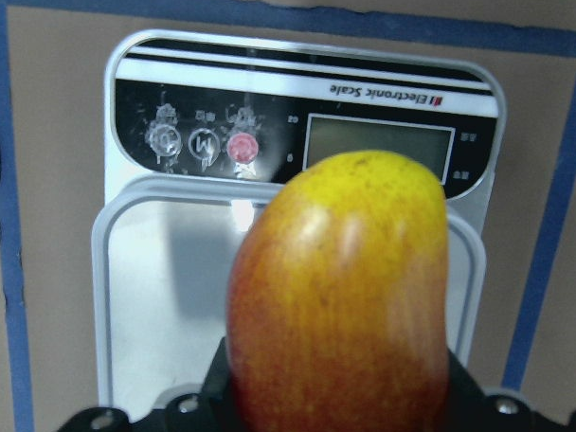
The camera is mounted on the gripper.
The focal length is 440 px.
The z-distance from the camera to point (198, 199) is 16 cm.
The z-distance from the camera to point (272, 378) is 11 cm.
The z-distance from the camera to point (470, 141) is 16 cm.
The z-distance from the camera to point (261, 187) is 16 cm.
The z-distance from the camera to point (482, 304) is 20 cm.
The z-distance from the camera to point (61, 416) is 21 cm.
